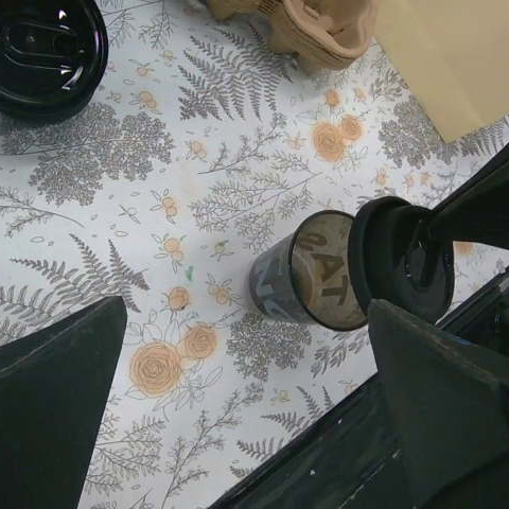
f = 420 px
Rotate this picture by 180°. Which side is the sip lid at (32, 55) on relative to the cup, right or left?
=> right
Seen from the camera, does reaching the sip lid from its right put the hand between the cup and the sip lid?
=> yes
